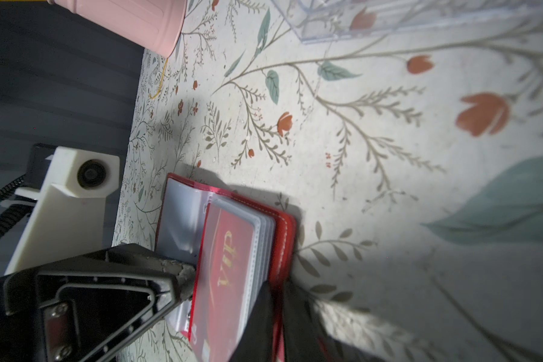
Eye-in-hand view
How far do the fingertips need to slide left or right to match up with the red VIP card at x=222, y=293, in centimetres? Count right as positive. -3.0
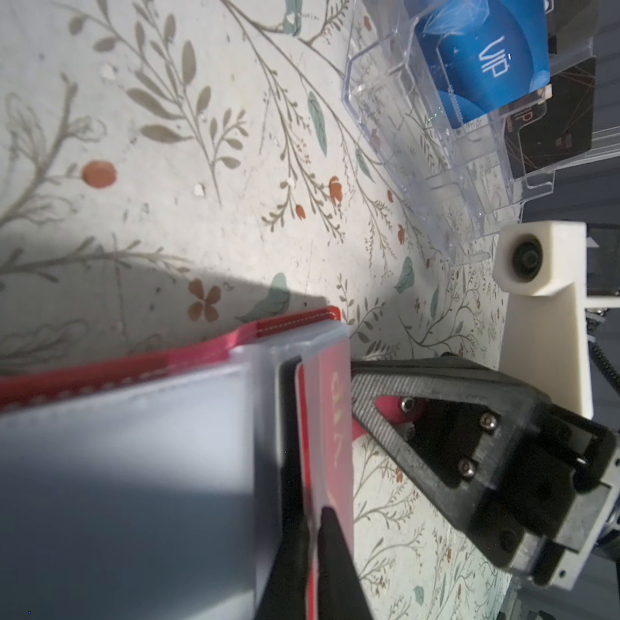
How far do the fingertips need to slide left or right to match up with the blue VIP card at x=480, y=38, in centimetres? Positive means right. 8.5
